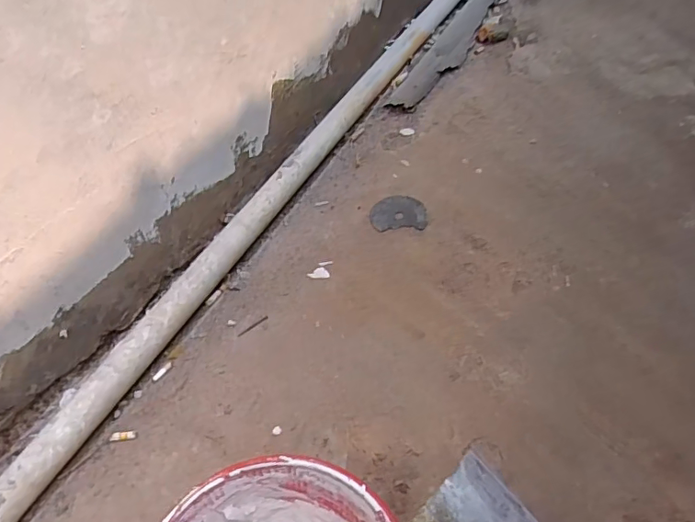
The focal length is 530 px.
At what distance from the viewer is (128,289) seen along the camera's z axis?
74.1cm

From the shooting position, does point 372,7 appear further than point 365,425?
Yes

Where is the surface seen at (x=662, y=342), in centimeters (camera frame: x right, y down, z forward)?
(40.3, 10.4, 68.2)

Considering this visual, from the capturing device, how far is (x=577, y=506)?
1.930 ft

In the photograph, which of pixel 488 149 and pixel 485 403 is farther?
pixel 488 149

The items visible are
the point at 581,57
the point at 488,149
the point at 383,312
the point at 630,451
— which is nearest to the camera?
the point at 630,451

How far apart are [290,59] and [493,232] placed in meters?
0.443

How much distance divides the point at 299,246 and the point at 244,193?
144 millimetres

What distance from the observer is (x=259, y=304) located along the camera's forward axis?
2.590 feet

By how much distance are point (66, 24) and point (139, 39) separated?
0.311 ft

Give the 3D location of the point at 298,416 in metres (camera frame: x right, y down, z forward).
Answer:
(-0.062, 0.196, 0.671)

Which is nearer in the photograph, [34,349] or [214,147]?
[34,349]

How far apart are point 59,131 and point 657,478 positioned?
0.760 meters

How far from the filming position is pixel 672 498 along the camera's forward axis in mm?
586

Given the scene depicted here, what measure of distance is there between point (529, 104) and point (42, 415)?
99.4cm

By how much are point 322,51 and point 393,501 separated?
29.66 inches

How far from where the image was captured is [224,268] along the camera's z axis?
80.5 centimetres

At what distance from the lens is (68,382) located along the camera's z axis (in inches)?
27.77

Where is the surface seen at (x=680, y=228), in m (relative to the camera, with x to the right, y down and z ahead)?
(0.528, -0.052, 0.844)

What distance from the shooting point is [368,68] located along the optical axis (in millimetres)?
1102

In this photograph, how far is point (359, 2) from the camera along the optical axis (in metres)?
1.035

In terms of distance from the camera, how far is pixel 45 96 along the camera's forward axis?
1.803ft

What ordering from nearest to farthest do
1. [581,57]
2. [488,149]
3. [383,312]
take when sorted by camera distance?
[383,312] < [488,149] < [581,57]
